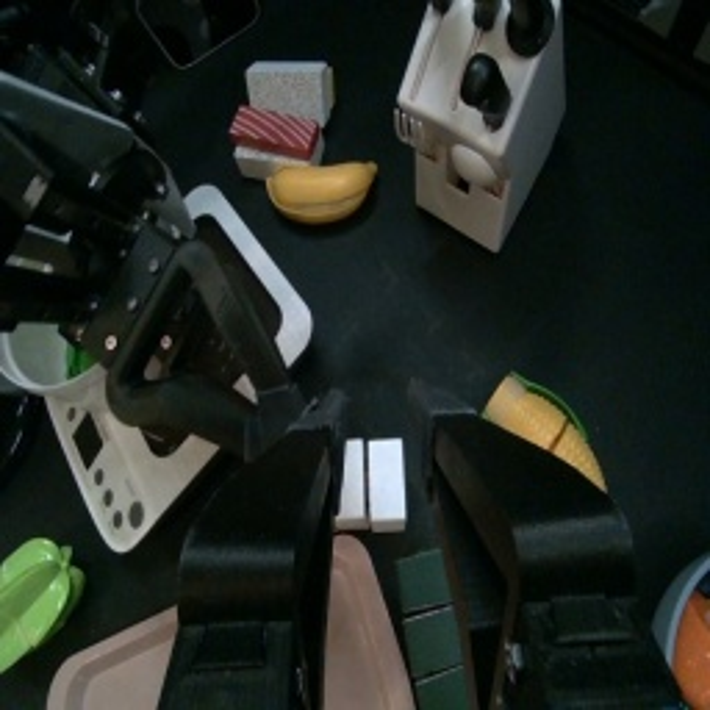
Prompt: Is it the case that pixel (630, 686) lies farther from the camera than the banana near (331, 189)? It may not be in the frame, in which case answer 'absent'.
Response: no

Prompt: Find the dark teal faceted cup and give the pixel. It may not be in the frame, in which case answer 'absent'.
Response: absent

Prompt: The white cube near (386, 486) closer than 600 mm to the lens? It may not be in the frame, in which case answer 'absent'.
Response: yes

